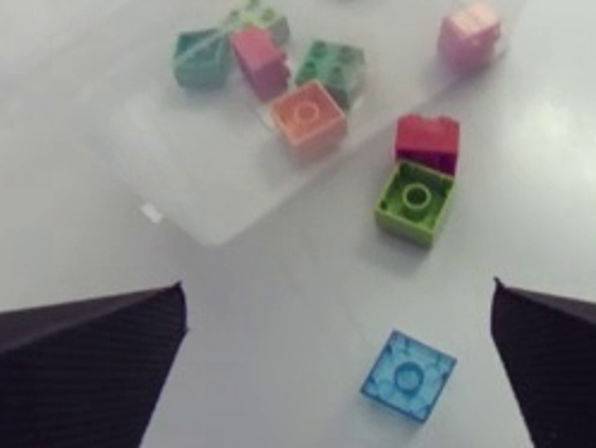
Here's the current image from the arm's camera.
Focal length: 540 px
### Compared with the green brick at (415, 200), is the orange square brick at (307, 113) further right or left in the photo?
Left

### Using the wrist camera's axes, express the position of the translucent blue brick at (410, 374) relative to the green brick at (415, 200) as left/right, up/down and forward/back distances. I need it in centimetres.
0.8 centimetres left, then 7.3 centimetres down, then 5.0 centimetres back

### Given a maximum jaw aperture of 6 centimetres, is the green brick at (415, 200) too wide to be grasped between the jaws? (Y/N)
N

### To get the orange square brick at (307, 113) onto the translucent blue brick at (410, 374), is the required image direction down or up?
Down

